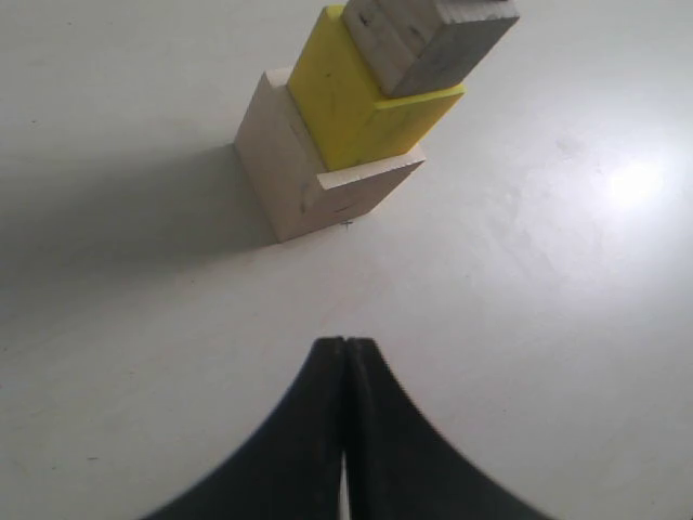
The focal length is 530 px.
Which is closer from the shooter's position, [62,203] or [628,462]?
[62,203]

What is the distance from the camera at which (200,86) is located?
0.379 metres

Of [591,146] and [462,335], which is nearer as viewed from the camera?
[462,335]

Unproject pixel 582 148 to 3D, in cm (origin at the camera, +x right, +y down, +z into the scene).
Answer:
(23.5, -8.6, 53.1)

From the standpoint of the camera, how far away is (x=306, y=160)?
296 mm

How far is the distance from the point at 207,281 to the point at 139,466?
0.106 meters

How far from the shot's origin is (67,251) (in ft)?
0.991

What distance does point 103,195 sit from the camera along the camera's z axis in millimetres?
322

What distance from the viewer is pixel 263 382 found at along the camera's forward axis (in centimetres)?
31.9

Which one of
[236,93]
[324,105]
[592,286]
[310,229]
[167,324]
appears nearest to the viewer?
[324,105]

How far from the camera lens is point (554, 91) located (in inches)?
21.60

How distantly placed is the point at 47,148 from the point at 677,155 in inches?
24.13

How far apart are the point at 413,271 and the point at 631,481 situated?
0.749 feet

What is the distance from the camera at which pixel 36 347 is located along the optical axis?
0.278 metres

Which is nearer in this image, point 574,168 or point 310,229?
point 310,229

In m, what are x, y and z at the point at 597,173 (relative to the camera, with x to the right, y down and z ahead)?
(0.247, -0.061, 0.526)

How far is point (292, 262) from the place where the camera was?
14.00 inches

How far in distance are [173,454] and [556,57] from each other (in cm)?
52.5

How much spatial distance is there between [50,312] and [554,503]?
343mm

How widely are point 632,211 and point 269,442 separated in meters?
0.540

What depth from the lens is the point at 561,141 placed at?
0.523 metres

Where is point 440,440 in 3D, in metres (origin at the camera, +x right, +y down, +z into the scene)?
(0.014, 0.029, 0.077)

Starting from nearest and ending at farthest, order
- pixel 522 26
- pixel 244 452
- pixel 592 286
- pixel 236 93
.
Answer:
pixel 244 452, pixel 236 93, pixel 592 286, pixel 522 26
